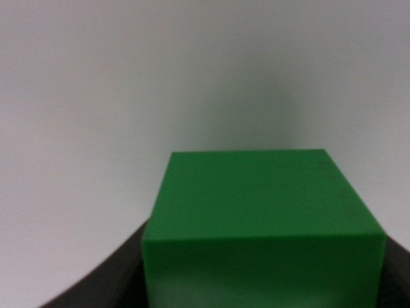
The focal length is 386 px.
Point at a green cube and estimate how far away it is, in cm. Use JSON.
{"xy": [260, 205], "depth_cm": 10.1}
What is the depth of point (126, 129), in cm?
15.1
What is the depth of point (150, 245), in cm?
8.6
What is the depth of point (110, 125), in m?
0.150
